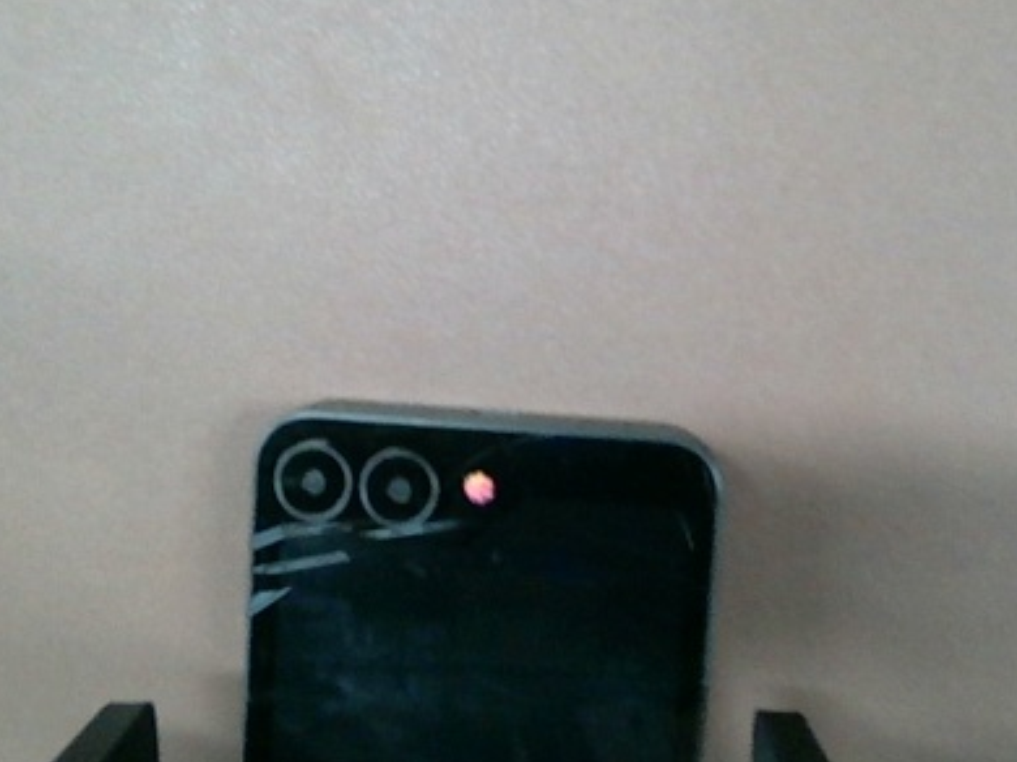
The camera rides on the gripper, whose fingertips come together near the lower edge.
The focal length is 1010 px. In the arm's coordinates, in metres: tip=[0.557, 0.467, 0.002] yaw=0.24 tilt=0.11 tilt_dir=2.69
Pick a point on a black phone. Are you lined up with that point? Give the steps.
Black phone: at (470, 677)
Going straight down, the gripper lands at: (464, 734)
Offset right in the image ~ 0.002 m
Offset up in the image ~ 0.011 m
Image right, in the arm's axes = (cos(yaw), sin(yaw)) = (cos(0.24), sin(0.24)) = (0.971, 0.238)
Image up, in the arm's axes = (-sin(yaw), cos(yaw)) = (-0.238, 0.971)
Move = offset right * image right + offset up * image up = 0.002 * (0.971, 0.238) + 0.011 * (-0.238, 0.971) = (-0.001, 0.011) m
Target = tip + move = (0.557, 0.467) + (-0.001, 0.011) = (0.556, 0.478) m
Length of the move = sqrt((-0.001)**2 + 0.011**2) = 0.011 m
Lined up (within 0.02 m)? 0.011 < 0.02, so yes
